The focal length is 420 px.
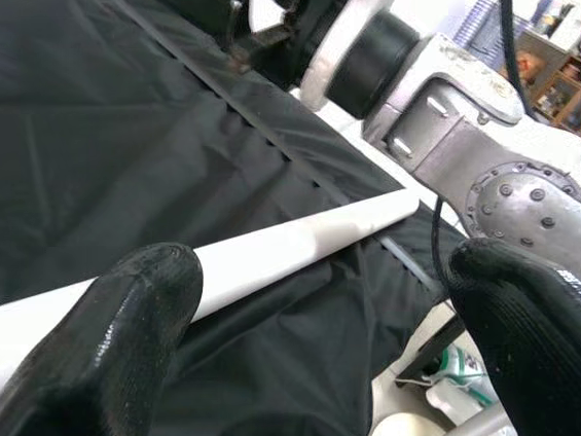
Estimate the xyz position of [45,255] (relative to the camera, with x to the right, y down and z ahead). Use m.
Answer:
(-0.136, 0.021, 0.231)

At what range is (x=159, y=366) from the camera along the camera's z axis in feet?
0.26

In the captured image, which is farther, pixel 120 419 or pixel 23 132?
pixel 23 132

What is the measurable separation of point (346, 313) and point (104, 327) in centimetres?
23.6

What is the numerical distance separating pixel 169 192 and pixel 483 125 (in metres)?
0.23

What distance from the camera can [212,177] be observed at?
0.36 m

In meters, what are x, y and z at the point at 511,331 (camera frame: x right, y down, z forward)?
(0.040, 0.021, 0.075)

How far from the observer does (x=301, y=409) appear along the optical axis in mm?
217

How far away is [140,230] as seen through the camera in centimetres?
27.4

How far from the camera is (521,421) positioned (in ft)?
0.24

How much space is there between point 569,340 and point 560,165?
0.12 m

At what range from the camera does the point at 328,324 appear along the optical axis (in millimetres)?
269

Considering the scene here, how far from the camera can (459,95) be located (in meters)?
0.17

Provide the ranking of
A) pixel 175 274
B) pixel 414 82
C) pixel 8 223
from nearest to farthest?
pixel 175 274 → pixel 414 82 → pixel 8 223

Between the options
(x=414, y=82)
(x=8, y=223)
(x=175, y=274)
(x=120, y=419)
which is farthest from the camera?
(x=8, y=223)

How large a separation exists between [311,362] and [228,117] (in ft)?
0.97

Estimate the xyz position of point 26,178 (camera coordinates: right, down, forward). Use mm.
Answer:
(-172, -26, 270)

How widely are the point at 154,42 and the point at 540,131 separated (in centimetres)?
48.2

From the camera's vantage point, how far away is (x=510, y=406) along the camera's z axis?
3.02 inches

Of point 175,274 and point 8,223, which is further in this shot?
point 8,223

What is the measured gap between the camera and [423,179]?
0.609 ft

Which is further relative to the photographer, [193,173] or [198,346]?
[193,173]
